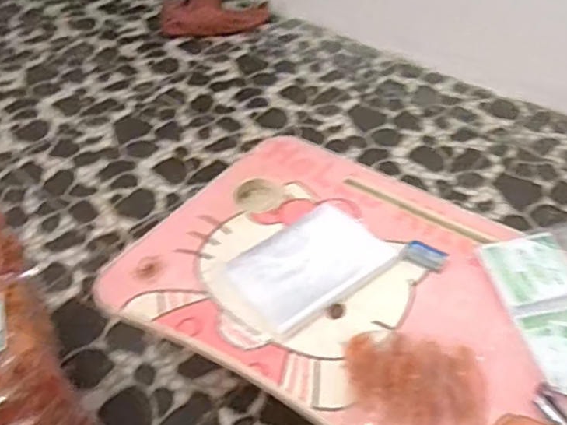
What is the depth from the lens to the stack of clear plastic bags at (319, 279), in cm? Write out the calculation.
Opposite edges: (233, 312), (363, 225)
Actual span across the view ≈ 20.1 cm
Span in pixels = √((363 − 233)² + (312 − 225)²) = 156 px
Focal length ≈ 550 px
Distance = focal length × actual span ÷ span in pixels = 550 × 20.1 ÷ 156 = 70.9 cm
